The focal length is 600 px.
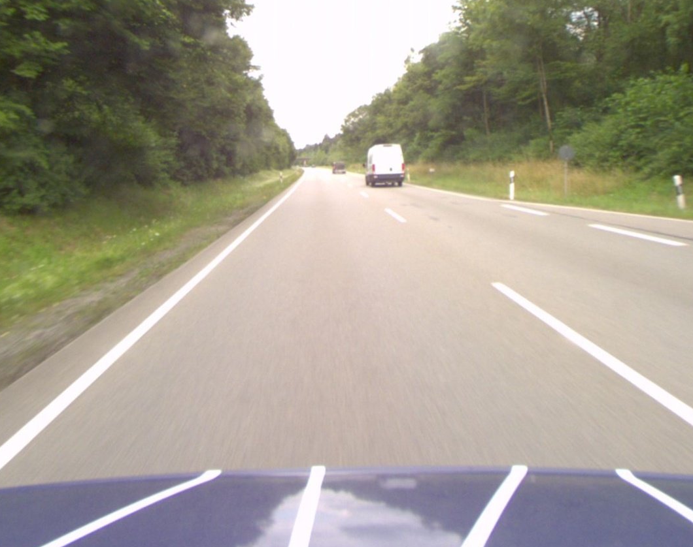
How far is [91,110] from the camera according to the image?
2353 centimetres

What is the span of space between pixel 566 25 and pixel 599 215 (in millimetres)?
24764

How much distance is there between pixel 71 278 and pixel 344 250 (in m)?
4.77

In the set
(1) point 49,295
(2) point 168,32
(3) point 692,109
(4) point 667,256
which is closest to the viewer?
(1) point 49,295

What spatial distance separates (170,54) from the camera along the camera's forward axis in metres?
16.2

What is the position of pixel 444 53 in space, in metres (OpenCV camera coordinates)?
(8.06, -18.46, 47.71)

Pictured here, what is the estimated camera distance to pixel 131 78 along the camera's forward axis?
60.8 ft

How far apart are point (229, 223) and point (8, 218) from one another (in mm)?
6038

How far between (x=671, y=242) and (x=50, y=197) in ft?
43.9

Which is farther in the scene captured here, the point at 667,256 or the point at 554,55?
the point at 554,55

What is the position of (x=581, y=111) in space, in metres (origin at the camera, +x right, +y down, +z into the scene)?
(12.86, -9.05, 32.42)

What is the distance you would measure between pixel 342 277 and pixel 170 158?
2018cm

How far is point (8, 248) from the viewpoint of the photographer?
11.3 meters

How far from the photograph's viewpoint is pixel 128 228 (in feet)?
54.8

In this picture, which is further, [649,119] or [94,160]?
[649,119]

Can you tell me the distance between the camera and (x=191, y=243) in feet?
43.2

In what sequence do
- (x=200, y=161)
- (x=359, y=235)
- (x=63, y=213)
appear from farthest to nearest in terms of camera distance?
(x=200, y=161)
(x=63, y=213)
(x=359, y=235)

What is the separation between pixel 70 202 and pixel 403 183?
2144 cm

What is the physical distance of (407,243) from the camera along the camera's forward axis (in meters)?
11.9

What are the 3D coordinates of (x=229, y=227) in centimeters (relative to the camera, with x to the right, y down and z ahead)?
(-325, -131, 1614)

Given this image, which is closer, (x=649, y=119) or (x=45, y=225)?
(x=45, y=225)

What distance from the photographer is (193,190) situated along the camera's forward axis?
94.7 ft

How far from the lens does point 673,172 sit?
21570 millimetres
